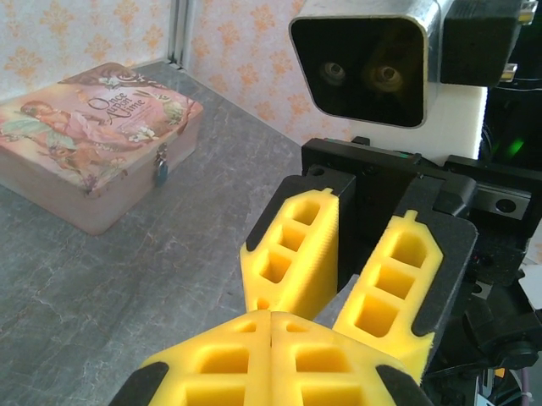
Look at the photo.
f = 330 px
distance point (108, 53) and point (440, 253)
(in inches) 30.0in
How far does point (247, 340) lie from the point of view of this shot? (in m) 0.073m
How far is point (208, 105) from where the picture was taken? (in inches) 27.2in
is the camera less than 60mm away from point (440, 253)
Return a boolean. false
